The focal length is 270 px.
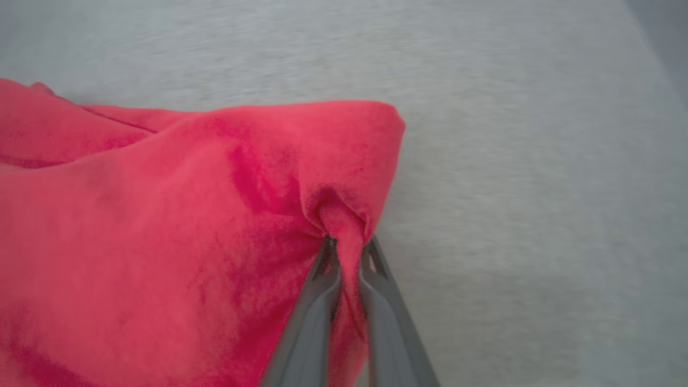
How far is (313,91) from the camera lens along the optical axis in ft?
0.529

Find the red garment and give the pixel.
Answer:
[161, 226]

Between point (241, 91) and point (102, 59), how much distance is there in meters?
0.129

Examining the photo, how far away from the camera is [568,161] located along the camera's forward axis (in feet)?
0.447

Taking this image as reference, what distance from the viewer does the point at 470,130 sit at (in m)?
0.146

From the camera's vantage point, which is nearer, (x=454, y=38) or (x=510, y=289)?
(x=510, y=289)

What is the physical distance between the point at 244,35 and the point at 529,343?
0.244 meters

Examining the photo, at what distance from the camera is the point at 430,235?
132mm

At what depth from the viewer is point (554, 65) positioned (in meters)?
0.154

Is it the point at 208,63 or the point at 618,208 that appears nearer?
the point at 618,208

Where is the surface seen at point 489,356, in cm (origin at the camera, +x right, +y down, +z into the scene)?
(6.6, 7.4, 11.6)

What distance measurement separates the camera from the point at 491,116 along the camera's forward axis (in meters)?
0.148

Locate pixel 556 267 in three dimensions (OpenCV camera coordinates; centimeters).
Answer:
(10.1, 3.6, 12.3)

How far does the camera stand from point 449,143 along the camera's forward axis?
0.475 feet

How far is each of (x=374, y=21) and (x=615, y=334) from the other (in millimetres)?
216

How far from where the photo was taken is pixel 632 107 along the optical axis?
141 millimetres

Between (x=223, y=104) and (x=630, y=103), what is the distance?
0.240 m
